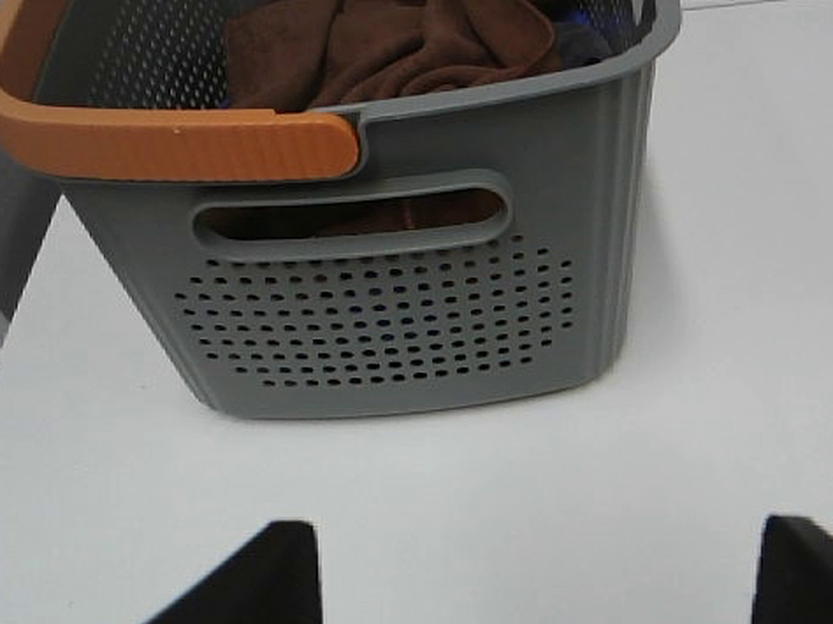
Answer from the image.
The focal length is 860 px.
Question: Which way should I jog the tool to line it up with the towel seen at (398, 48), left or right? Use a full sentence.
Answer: Compared with the jaws, the towel seen at (398, 48) is off to the left.

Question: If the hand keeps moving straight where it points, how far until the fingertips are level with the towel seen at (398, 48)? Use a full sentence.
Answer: The fingertips would draw even with the towel seen at (398, 48) after a forward move of 400 millimeters.

